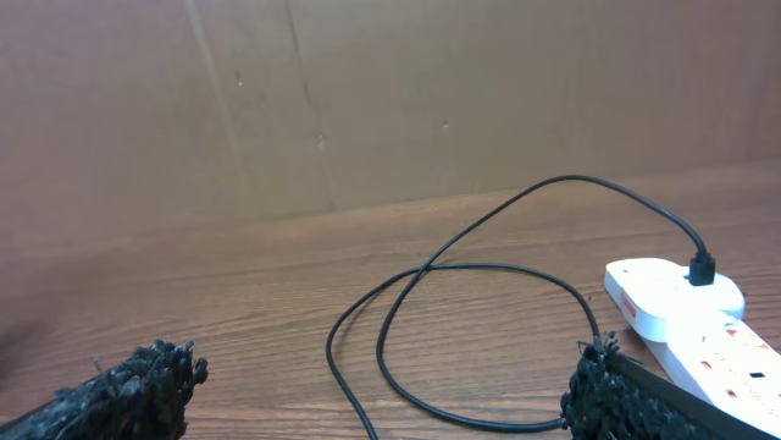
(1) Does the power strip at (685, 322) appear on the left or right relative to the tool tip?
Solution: right
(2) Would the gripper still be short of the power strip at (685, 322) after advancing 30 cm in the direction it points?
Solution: no
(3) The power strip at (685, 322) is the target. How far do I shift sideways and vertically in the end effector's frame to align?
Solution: 20.2 cm right, then 10.4 cm down
